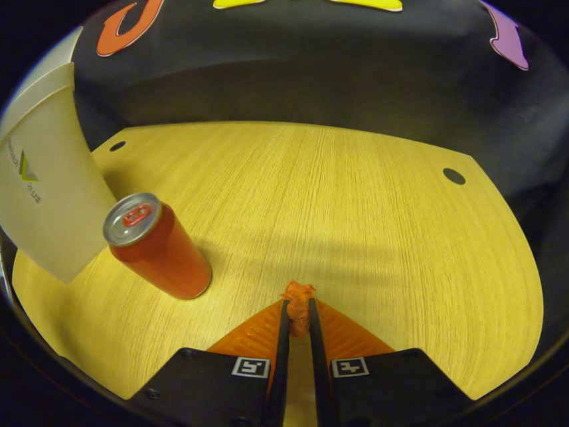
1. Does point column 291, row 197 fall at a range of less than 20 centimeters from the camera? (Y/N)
N.
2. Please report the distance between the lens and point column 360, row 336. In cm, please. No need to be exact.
Approximately 8 centimeters.
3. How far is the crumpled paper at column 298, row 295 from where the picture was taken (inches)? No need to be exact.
Maybe 6 inches.
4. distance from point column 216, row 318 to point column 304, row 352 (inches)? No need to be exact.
~3 inches
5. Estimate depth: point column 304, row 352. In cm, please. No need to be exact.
Looks like 14 centimeters.
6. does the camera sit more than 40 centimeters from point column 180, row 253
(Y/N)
N.
